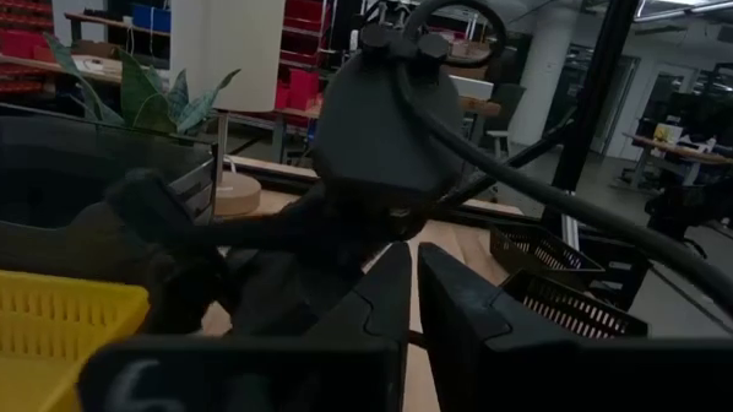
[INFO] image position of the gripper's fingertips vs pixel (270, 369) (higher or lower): higher
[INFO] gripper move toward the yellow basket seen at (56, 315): 23 cm to the left / 11 cm down / 12 cm forward
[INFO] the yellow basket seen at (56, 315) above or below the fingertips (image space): below
